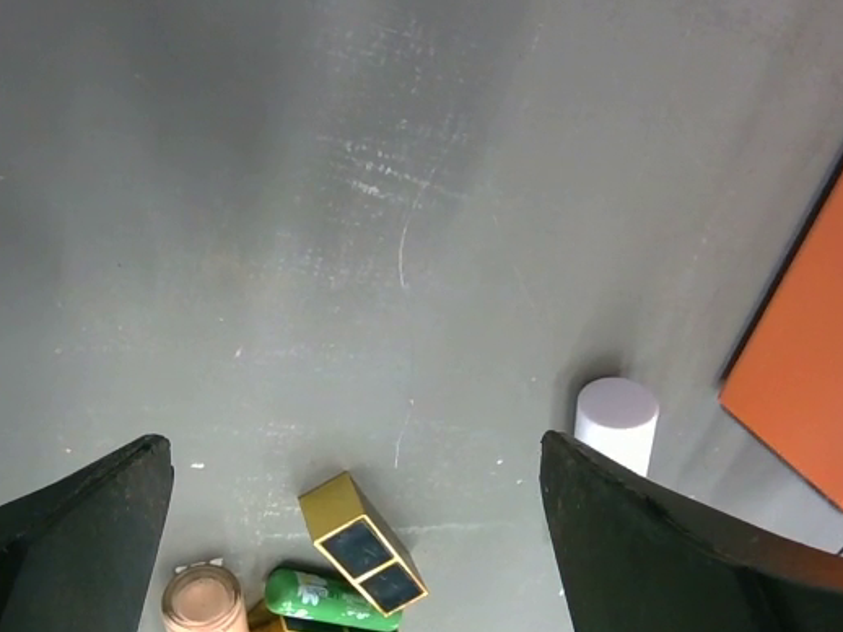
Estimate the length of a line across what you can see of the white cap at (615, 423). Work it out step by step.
True span: about 3.2 cm
Endpoints: (575, 415), (654, 431)
Apparent span = sqrt((654 - 575)^2 + (431 - 415)^2) = 81 px
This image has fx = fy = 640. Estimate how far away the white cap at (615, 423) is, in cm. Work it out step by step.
Depth = focal length * true span / apparent span = 640 * 3.2 / 81 = 25.3 cm
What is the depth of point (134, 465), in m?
0.126
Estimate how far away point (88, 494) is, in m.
0.106
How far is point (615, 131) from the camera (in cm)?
19.5
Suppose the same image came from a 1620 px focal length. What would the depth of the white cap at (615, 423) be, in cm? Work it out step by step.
Depth = focal length * true span / apparent span = 1620 * 3.2 / 81 = 64.0 cm
